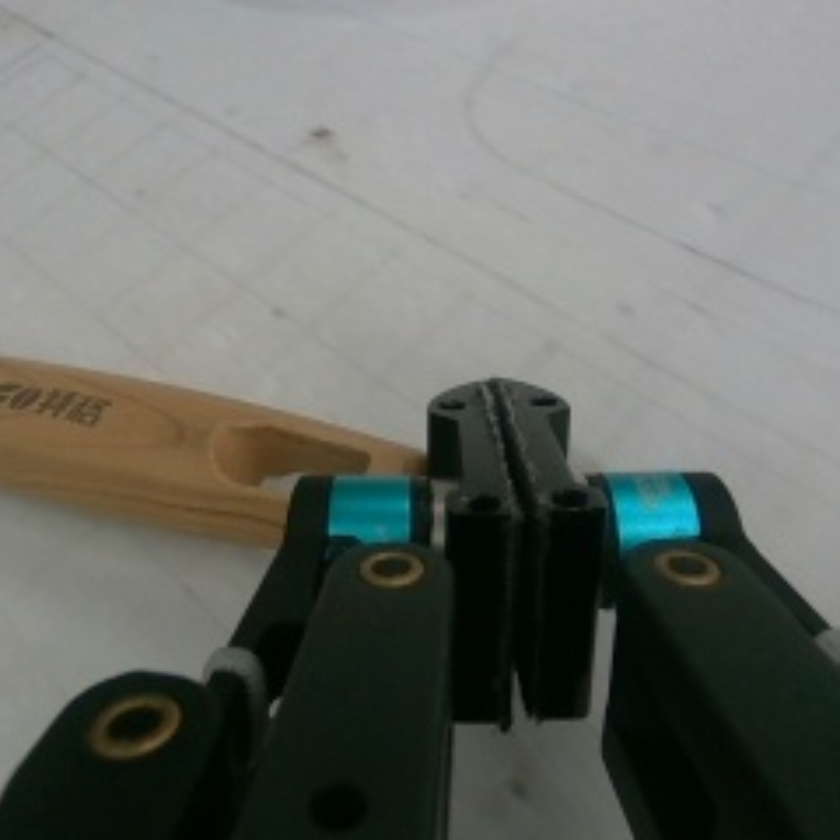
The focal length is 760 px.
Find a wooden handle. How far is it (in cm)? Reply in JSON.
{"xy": [110, 446], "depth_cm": 11.6}
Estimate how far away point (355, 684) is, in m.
0.055
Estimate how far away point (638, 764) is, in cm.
6.9
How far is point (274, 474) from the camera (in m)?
0.106
